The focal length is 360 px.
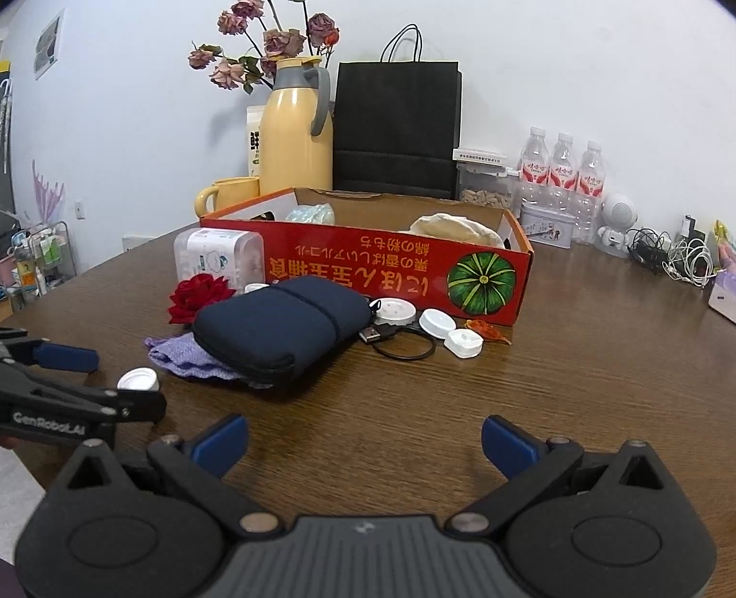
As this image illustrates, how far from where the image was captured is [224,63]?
57.4 cm

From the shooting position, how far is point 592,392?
223mm

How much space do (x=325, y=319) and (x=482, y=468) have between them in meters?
0.13

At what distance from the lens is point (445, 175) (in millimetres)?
647

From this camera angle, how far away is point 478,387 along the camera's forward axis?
228mm

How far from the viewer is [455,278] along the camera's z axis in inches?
11.77

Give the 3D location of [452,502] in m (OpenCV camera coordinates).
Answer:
(0.040, 0.095, 0.147)

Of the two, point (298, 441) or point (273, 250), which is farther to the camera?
point (273, 250)

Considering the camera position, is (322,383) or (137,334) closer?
(322,383)

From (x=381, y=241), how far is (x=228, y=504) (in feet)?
0.86

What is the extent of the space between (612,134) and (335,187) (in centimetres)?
62.6

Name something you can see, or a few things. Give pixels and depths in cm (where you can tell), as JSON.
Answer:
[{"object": "navy zip case", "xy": [283, 322], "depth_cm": 20.0}, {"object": "black cable", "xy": [405, 345]}, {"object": "brown table", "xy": [583, 394], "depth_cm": 22.1}, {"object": "red cardboard box", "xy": [365, 269], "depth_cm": 31.8}]

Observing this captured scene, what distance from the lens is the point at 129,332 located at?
271 millimetres

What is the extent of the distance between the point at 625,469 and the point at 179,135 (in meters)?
1.22

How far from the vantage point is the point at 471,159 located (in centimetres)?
58.1

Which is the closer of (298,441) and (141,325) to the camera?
(298,441)

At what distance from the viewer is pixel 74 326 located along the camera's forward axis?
276 millimetres

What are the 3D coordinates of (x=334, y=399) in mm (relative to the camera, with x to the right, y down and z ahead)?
(-20, 61, 213)
